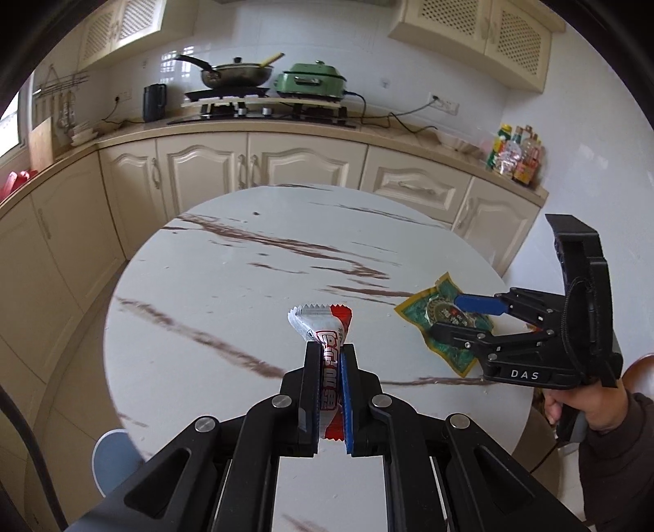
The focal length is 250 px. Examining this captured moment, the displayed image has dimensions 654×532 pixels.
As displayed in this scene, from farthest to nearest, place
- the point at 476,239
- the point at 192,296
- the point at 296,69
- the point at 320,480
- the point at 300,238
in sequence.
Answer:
the point at 476,239, the point at 296,69, the point at 300,238, the point at 192,296, the point at 320,480

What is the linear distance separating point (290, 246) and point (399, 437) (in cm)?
38.0

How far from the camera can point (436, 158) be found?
0.837m

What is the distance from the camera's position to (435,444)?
6.3cm

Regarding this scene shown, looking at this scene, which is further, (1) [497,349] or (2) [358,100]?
(2) [358,100]

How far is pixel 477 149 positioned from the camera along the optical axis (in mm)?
1046

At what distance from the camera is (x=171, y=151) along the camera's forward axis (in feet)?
2.715

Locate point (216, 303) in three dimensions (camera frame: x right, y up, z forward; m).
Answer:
(-0.144, -0.025, 0.308)

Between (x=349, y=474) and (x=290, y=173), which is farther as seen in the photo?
(x=290, y=173)

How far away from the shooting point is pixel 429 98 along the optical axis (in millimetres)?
1093

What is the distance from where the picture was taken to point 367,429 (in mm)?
70

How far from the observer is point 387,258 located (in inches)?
16.99

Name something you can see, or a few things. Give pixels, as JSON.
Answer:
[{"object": "red-white wrapper", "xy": [327, 327]}]

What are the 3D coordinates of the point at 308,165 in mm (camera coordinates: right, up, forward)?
(-77, 437, 895)

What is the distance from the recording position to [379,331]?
0.314 metres

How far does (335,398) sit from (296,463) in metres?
0.144

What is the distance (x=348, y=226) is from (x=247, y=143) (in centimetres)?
63.3

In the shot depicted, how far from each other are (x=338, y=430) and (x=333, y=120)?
114.4 cm
